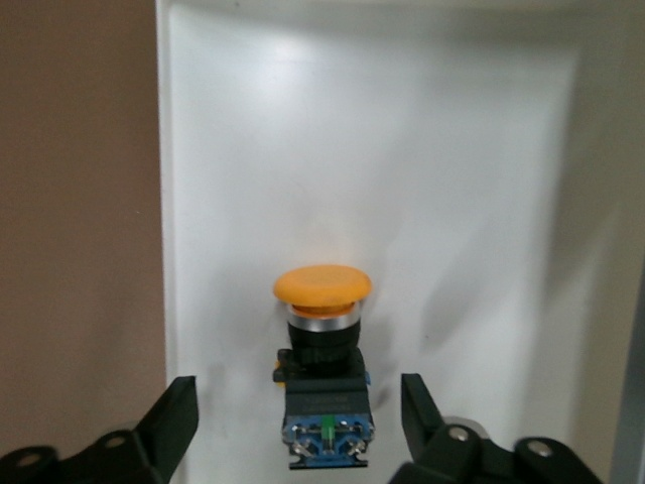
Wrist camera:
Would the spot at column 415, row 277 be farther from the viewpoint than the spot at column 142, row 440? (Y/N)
Y
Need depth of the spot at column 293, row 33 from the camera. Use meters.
0.196 metres
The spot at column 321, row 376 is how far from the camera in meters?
0.193 metres
